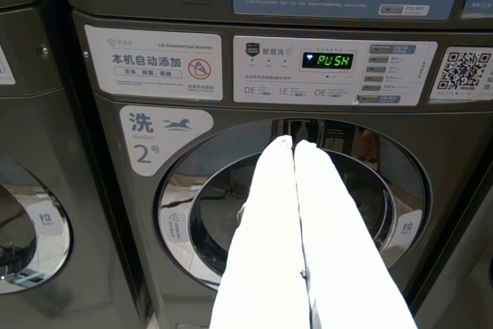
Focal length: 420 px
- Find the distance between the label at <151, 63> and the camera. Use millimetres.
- Estimated at 599 millimetres.
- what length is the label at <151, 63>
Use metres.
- Best guess, 0.188 metres.
